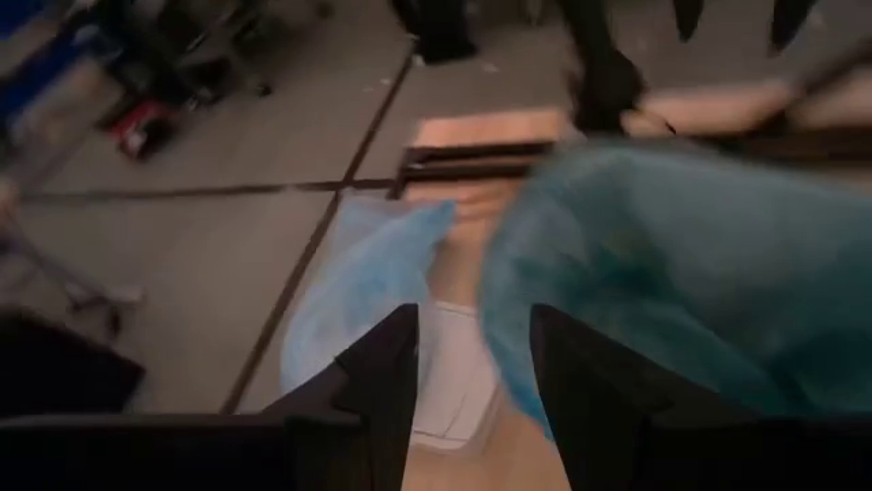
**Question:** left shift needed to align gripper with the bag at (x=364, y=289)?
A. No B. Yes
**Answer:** B

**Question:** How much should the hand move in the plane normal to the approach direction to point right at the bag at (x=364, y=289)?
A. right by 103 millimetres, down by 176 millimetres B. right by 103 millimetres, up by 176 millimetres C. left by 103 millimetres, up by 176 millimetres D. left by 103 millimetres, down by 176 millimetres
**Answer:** D

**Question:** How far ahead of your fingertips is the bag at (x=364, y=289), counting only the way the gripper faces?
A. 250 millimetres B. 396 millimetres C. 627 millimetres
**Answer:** B

